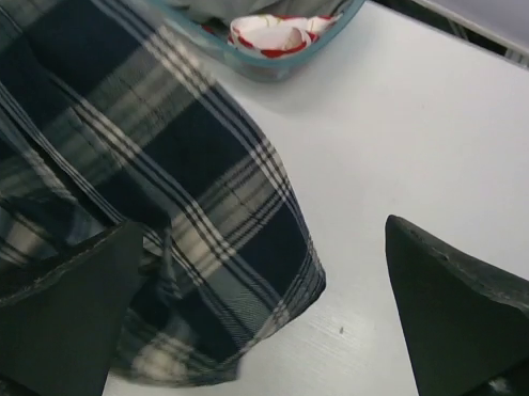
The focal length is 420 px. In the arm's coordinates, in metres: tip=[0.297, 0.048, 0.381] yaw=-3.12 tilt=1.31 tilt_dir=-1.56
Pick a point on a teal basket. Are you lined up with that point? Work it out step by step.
Teal basket: pixel (296, 62)
Going straight down, the gripper lands at: (261, 325)
Error right in the picture: about 0.039 m
Error up in the picture: about 0.283 m
Picture right, in the arm's axes = (cos(yaw), sin(yaw)) = (cos(-3.12), sin(-3.12)) = (-1.000, -0.022)
Picture up, in the arm's axes = (-sin(yaw), cos(yaw)) = (0.022, -1.000)
Move = error right * picture right + error up * picture up = 0.039 * (-1.000, -0.022) + 0.283 * (0.022, -1.000) = (-0.033, -0.284) m
New position = tip + move = (0.297, 0.048) + (-0.033, -0.284) = (0.264, -0.236) m
Length of the move = sqrt((-0.033)^2 + (-0.284)^2) = 0.286 m
Lined up (within 0.02 m)? 0.286 >= 0.02, so no
